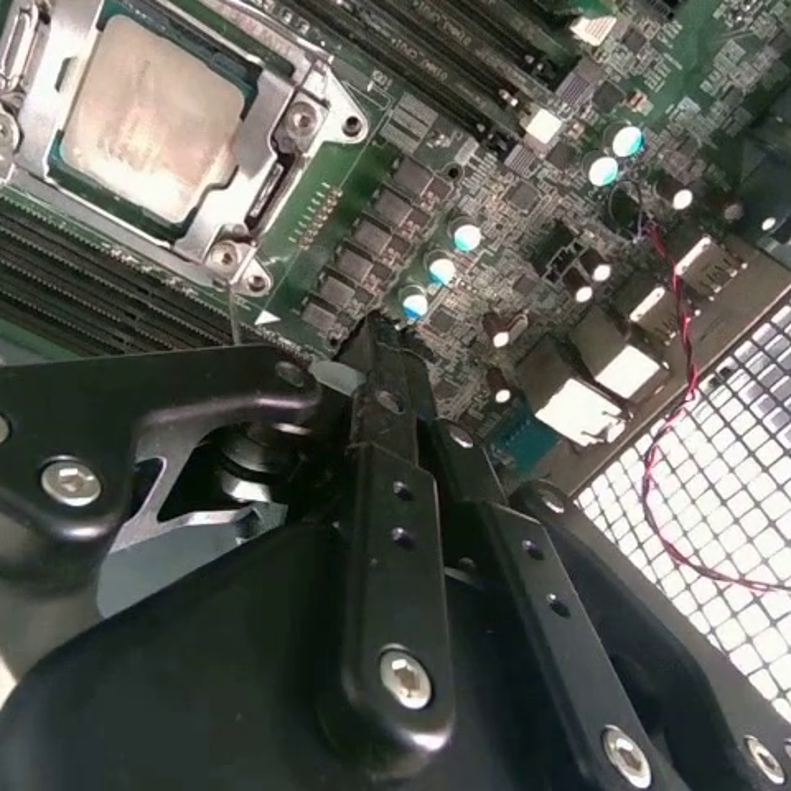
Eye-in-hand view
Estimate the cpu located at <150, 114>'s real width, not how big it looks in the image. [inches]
1.7 in

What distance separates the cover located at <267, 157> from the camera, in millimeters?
180 mm

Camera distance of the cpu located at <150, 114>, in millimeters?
173 mm

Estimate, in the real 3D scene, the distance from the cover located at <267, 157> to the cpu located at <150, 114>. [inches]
1.3 in

